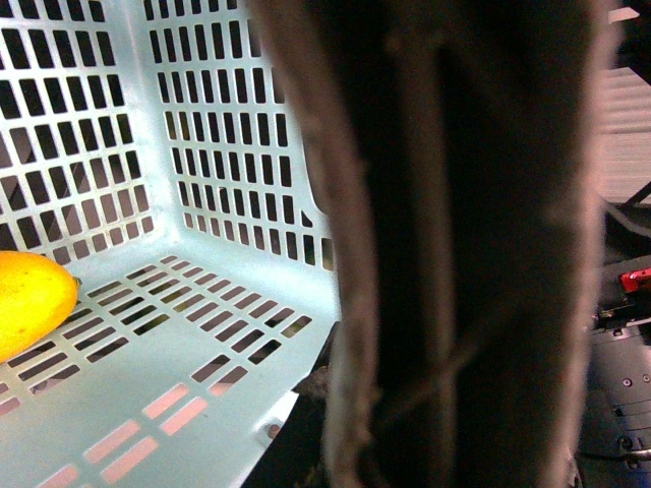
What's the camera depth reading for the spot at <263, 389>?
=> Roughly 21.5 cm.
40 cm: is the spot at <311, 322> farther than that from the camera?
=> No.
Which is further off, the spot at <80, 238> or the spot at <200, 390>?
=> The spot at <80, 238>.
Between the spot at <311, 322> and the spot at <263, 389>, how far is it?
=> Roughly 6.1 cm.
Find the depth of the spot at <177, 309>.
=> Roughly 27.1 cm.
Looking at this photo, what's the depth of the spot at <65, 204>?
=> Roughly 27.4 cm.
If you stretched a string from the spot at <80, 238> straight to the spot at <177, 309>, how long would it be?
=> Roughly 9.1 cm.
